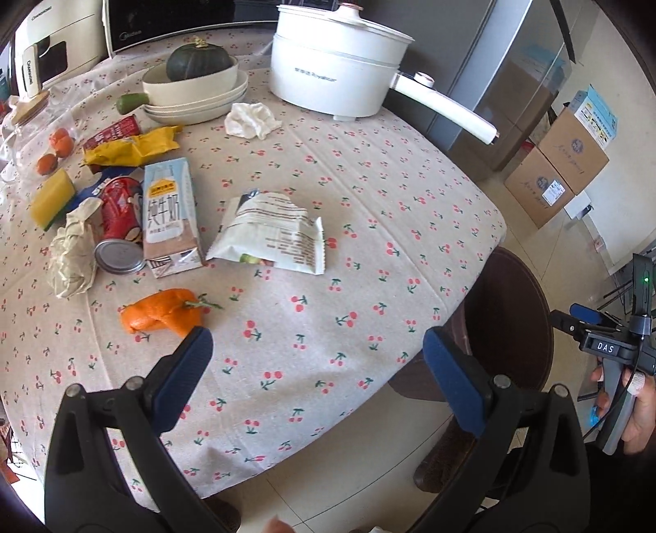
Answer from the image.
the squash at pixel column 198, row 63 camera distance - 0.24 m
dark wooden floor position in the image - No dark wooden floor in this image
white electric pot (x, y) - column 340, row 62
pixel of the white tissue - column 250, row 119
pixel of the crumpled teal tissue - Not in this picture
